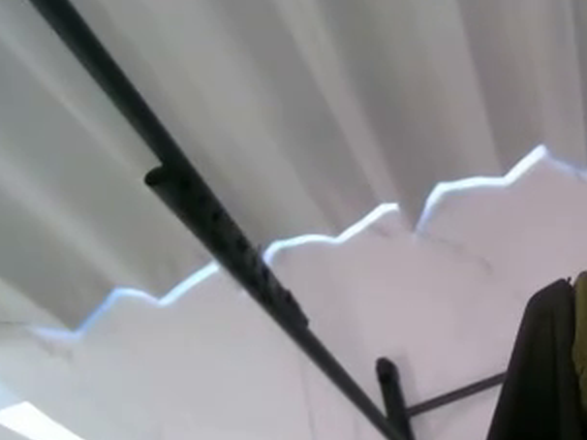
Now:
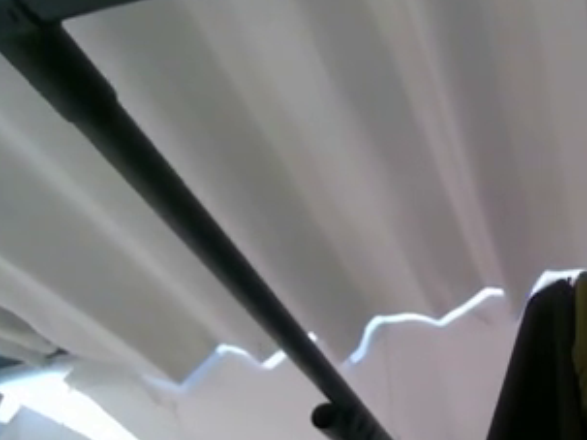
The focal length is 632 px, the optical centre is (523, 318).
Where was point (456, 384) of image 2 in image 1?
[359, 296]
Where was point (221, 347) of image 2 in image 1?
[116, 291]
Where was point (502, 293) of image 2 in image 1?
[398, 208]
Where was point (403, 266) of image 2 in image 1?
[292, 179]
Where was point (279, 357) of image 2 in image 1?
[179, 291]
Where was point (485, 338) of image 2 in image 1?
[385, 251]
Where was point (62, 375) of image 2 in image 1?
out of view
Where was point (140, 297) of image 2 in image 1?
[18, 234]
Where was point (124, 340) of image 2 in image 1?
[7, 284]
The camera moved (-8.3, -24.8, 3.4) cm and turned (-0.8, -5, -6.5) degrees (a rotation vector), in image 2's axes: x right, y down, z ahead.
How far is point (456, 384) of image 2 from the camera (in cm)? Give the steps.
In image 1: (359, 296)
Lens distortion: small
With the camera's turn undone = (359, 296) rotated by (0.8, 5, 6.5) degrees = (420, 273)
Shift in y = 273 - 384 = -111 px
Pixels from centre = 273 - 318 = -45 px
Depth = (focal length × move down - pixels from centre × move ahead) / shift = (632 × (-24.8) - (-45) × 3.4) / (-111) = (-15673.6 - (-153)) / (-111) = -15520.6 / (-111) = 139.8 cm
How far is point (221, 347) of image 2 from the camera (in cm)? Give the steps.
In image 1: (116, 291)
Lens distortion: too large to triangulate
Estimated depth ≈ 148.2 cm
